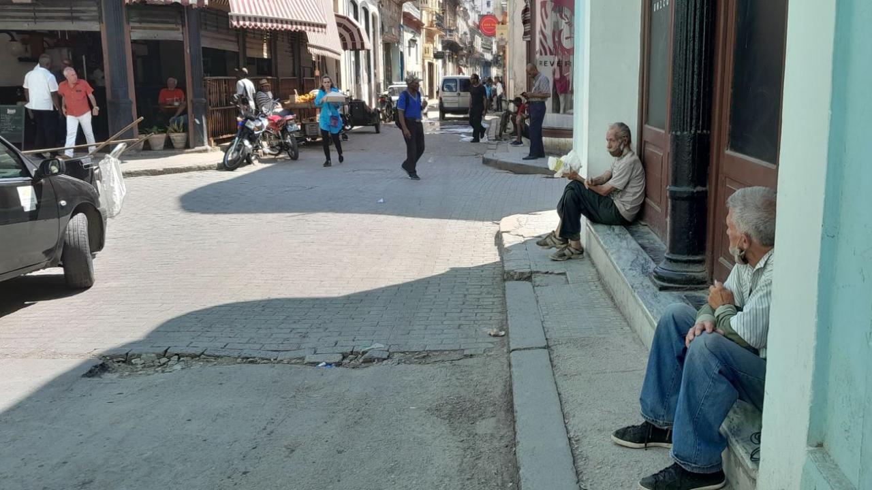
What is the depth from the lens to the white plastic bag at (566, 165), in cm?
751.2
